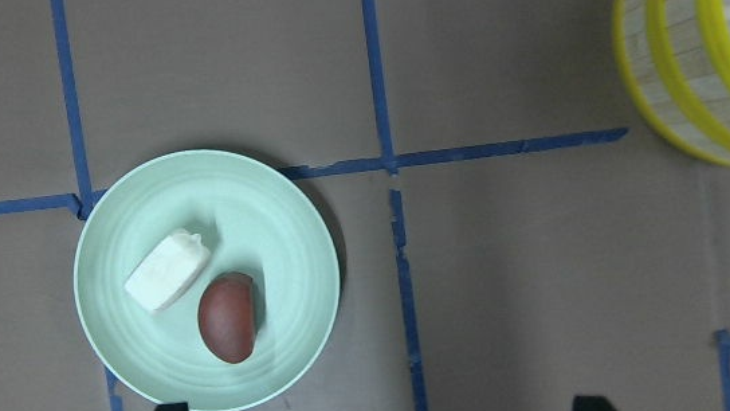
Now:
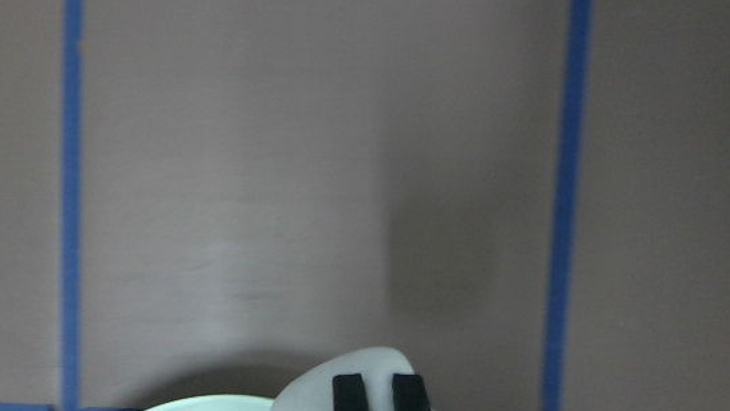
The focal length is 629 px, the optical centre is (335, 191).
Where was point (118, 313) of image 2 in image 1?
[107, 127]
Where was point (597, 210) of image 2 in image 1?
[393, 15]
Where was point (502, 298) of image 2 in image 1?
[345, 79]
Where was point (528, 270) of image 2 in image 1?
[358, 59]
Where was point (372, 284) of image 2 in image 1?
[265, 82]
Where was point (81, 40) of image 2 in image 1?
out of view
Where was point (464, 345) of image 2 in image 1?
[327, 113]
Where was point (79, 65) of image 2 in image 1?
out of view
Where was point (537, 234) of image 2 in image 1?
[360, 35]
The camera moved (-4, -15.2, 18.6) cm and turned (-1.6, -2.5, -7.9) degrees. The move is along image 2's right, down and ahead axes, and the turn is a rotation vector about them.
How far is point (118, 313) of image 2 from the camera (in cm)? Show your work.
Match in image 1: (107, 127)
Lens distortion: small
Corrected for the turn = (107, 127) rotated by (1.6, 2.5, 7.9) degrees = (149, 82)
Shift in y = 82 - 313 = -231 px
Pixels from centre = 82 - 191 = -109 px
Depth = (focal length * move down - pixels from centre * move ahead) / shift = (629 * (-15.2) - (-109) * 18.6) / (-231) = (-9560.8 - (-2027.4)) / (-231) = -7533.4 / (-231) = 32.6 cm
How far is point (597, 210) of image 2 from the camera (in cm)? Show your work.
Match in image 1: (393, 15)
Lens distortion: small
Corrected for the turn = (393, 15) rotated by (1.6, 2.5, 7.9) degrees = (447, 7)
Shift in y = 7 - 210 = -203 px
Pixels from centre = 7 - 191 = -184 px
Depth = (focal length * move down - pixels from centre * move ahead) / shift = (629 * (-15.2) - (-184) * 18.6) / (-203) = (-9560.8 - (-3422.4)) / (-203) = -6138.4 / (-203) = 30.2 cm
